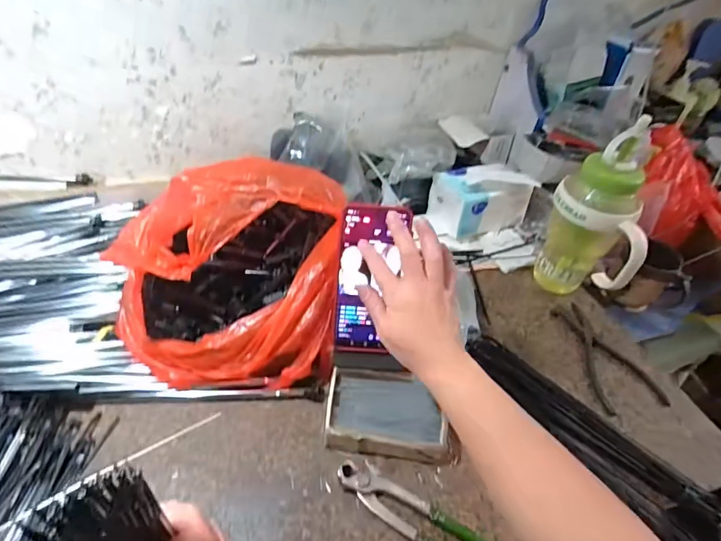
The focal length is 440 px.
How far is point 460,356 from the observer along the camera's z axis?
1.291 ft

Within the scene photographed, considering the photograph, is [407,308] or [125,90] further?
[125,90]

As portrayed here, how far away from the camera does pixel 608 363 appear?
630mm

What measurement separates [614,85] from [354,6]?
49.8 centimetres

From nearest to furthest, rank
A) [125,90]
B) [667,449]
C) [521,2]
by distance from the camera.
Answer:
[667,449]
[125,90]
[521,2]

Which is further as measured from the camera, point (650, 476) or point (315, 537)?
point (650, 476)

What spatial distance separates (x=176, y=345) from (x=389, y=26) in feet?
1.891

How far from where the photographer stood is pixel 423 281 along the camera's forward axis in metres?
0.414

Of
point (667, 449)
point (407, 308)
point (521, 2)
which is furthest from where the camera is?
point (521, 2)

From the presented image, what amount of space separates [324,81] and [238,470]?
59.0 centimetres

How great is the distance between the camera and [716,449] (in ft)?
1.763

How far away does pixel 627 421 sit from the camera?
55.7 cm

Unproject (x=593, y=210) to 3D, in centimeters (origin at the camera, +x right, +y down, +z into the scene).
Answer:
(30.5, -7.8, 58.9)

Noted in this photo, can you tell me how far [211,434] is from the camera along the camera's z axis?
1.584 feet

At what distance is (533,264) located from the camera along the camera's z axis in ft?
2.422

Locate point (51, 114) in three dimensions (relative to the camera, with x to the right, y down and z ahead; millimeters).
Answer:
(-447, -226, 633)

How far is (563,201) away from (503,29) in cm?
37.1

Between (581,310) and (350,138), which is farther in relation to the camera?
(350,138)

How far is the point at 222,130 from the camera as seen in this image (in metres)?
0.737

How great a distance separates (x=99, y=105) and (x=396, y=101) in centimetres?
48.1

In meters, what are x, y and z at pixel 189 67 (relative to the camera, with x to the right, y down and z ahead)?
(-0.252, -0.298, 0.650)

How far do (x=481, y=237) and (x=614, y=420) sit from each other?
33.4cm

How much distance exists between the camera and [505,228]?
30.61 inches
